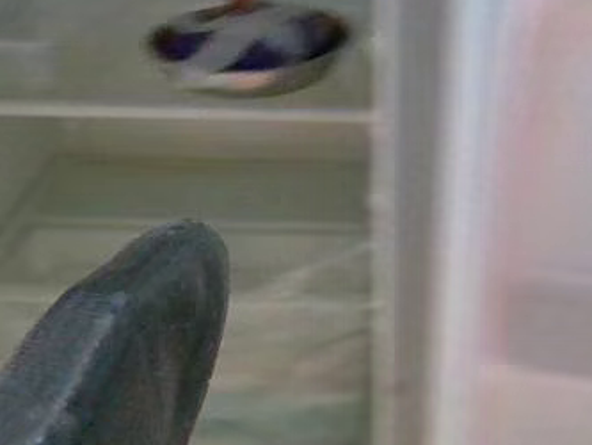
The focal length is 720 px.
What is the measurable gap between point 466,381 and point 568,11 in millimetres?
193

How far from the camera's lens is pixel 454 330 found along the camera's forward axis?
0.336m

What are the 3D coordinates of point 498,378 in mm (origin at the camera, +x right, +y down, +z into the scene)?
(102, 79, 350)

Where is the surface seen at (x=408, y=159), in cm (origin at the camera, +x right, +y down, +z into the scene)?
(6.2, -3.5, 39.3)

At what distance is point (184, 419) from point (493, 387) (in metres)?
0.295

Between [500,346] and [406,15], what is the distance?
0.168 meters

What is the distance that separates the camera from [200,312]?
0.303ft

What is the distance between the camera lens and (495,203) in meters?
0.294

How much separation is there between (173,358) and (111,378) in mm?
16

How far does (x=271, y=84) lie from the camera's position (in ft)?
1.752

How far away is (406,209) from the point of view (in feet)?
1.353

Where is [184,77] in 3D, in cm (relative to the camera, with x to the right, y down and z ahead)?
(-8.0, -10.6, 54.2)

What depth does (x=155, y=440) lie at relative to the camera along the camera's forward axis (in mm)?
79

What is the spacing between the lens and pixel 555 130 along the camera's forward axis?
0.881 ft

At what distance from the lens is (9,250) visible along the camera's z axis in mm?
763

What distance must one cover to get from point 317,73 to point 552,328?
11.41 inches

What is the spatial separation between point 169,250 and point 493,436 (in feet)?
1.082

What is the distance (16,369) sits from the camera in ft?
0.223
